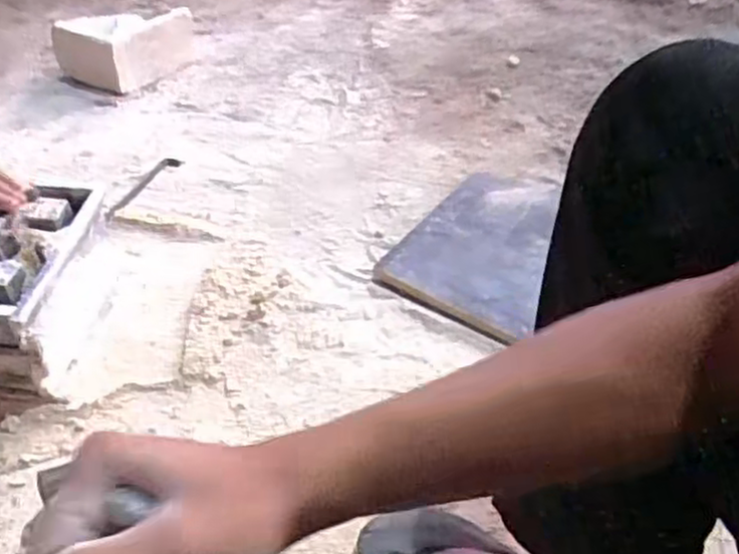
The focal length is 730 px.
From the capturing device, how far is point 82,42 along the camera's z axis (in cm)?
118.0

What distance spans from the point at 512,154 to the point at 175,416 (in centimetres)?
64.2

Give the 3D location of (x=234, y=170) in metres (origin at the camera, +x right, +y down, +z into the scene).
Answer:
(-0.199, -0.157, 1.062)

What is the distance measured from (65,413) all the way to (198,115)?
0.60 m

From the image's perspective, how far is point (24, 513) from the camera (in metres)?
0.66

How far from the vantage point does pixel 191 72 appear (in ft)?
4.20

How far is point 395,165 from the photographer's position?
1.09 metres

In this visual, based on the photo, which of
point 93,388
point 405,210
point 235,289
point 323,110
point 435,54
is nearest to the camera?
point 93,388

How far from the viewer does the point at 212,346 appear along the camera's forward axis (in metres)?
0.82

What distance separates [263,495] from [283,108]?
1009 millimetres

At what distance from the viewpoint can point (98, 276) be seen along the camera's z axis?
0.86 m

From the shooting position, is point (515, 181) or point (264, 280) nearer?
point (264, 280)

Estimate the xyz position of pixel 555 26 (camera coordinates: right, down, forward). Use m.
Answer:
(0.364, -0.494, 1.485)

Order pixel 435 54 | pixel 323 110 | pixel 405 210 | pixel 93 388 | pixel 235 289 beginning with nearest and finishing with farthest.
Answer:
1. pixel 93 388
2. pixel 235 289
3. pixel 405 210
4. pixel 323 110
5. pixel 435 54

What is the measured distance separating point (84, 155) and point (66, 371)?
425mm

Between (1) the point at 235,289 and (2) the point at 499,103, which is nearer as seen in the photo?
(1) the point at 235,289

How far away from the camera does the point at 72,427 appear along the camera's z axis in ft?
2.40

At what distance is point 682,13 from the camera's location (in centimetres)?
155.3

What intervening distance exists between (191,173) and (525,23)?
780 mm

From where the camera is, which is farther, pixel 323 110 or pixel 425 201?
pixel 323 110

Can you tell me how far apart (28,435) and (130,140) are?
524 millimetres

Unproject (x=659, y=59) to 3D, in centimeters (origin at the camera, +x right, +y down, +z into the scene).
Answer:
(17.6, -13.3, 46.6)

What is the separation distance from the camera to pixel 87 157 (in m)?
1.06
